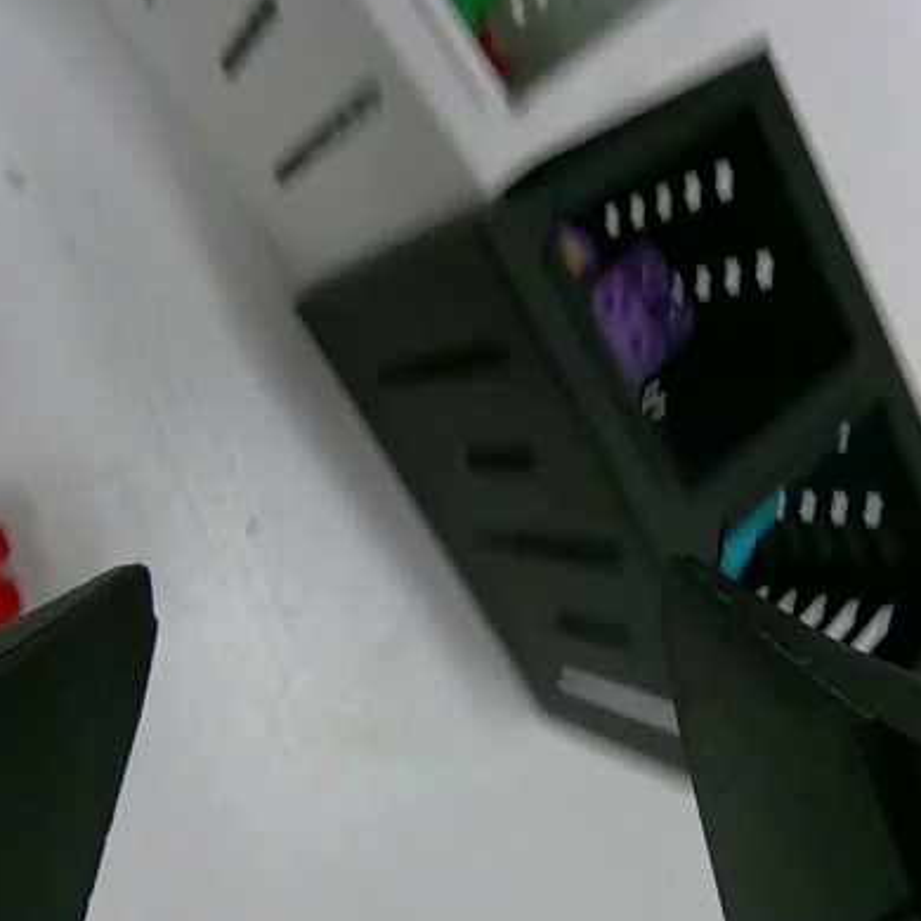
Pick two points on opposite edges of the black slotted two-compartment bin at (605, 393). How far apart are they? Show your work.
Physical span: about 15.6 cm
Edges: (454, 560), (890, 342)
Span in the image = sqrt((890 - 454)^2 + (560 - 342)^2) = 487 px
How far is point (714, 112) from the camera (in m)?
0.24
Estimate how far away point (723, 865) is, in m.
0.12
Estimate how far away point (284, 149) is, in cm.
26.3
